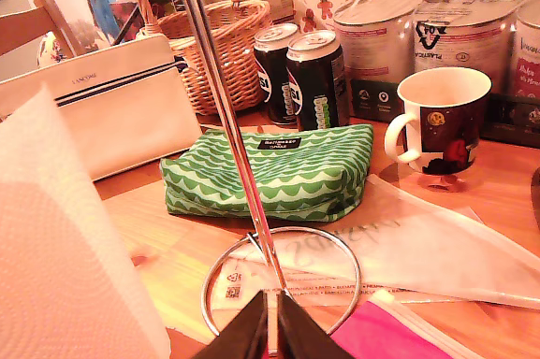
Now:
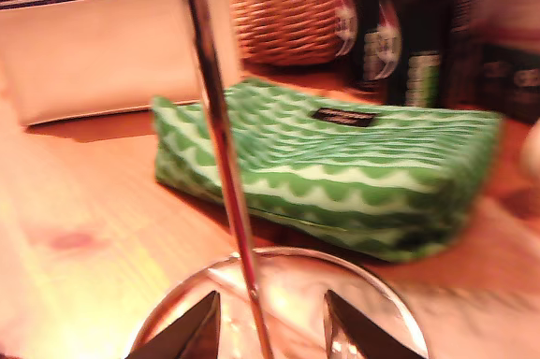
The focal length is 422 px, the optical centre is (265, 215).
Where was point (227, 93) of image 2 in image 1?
[199, 145]
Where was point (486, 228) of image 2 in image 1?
[374, 191]
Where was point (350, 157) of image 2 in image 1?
[293, 170]
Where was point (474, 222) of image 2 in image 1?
[366, 188]
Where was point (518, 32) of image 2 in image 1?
[369, 71]
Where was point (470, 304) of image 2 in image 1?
[371, 231]
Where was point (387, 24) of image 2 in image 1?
[291, 82]
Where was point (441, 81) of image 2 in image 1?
[332, 110]
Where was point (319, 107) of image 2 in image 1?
[260, 140]
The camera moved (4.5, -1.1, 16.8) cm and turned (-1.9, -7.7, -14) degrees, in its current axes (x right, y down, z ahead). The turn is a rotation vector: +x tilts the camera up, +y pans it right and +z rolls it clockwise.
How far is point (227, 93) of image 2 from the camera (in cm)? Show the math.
Match in image 1: (199, 145)
Lens distortion: small
Without the rotation = (199, 145) rotated by (1.9, 7.7, 14) degrees = (276, 124)
Parallax in x = 276 - 227 = 49 px
Pixels from centre = 276 - 265 = 11 px
Depth = (focal length * move right - pixels from centre * move ahead) / parallax = (422 * 4.5 - 11 * 16.8) / 49 = (1899 - 184.8) / 49 = 1714.2 / 49 = 35.0 cm
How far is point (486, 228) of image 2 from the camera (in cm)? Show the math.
Match in image 1: (374, 191)
Lens distortion: small
Without the rotation = (374, 191) rotated by (1.9, 7.7, 14) degrees = (441, 211)
Parallax in x = 441 - 486 = -45 px
Pixels from centre = 441 - 265 = 176 px
Depth = (focal length * move right - pixels from centre * move ahead) / parallax = (422 * 4.5 - 176 * 16.8) / (-45) = (1899 - 2956.8) / (-45) = -1057.8 / (-45) = 23.5 cm
